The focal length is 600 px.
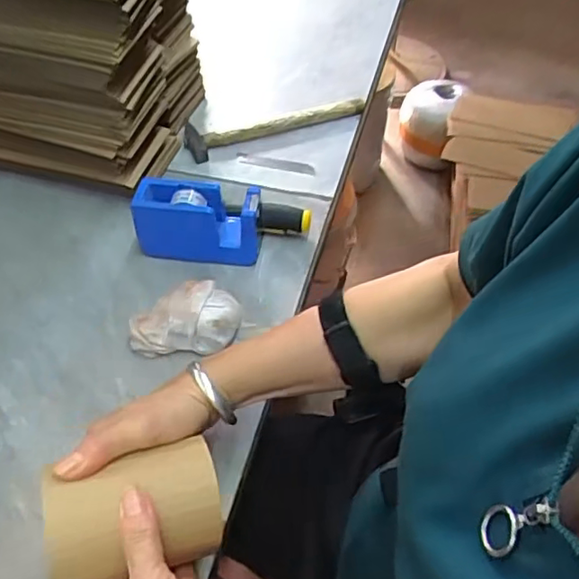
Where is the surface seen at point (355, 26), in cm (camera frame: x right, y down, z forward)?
(11.3, -44.8, 102.1)

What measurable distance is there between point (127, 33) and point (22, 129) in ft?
0.613

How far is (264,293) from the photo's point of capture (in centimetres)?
63.6

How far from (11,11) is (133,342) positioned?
0.331m

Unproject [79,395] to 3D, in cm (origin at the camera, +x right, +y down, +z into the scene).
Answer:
(-19.5, 9.8, 55.7)

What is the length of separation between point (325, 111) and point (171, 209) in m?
0.305

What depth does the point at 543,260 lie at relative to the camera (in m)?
0.287

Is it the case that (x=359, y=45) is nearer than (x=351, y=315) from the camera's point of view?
No

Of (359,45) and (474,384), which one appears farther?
(359,45)

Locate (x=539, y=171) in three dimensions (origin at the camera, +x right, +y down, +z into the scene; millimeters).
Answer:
(126, -59, 300)

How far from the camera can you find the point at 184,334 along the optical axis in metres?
0.559

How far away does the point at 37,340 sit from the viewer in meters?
0.598

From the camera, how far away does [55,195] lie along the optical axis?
28.30 inches

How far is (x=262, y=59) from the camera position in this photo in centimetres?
102.6

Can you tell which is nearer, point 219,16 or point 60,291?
point 60,291

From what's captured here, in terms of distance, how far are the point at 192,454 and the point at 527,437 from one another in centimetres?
24.3

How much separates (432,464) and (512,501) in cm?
4.9

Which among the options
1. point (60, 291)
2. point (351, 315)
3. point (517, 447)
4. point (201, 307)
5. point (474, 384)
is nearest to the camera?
point (517, 447)

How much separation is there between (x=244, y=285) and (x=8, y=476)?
0.283m

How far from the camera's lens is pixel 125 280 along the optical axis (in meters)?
0.642

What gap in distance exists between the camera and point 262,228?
66.7cm

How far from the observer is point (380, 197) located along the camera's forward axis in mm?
1556

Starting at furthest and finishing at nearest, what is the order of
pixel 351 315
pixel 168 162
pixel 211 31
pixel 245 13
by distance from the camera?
1. pixel 245 13
2. pixel 211 31
3. pixel 168 162
4. pixel 351 315
